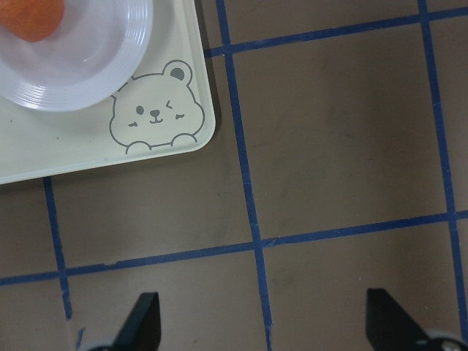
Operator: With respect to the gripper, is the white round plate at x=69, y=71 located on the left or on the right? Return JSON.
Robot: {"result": "left"}
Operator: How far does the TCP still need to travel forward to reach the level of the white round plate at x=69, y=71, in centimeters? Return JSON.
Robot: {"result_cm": 27.1}
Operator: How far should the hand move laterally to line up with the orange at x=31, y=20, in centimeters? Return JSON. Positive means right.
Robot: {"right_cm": -23.9}
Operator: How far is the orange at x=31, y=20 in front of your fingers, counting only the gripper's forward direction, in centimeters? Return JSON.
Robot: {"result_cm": 23.8}
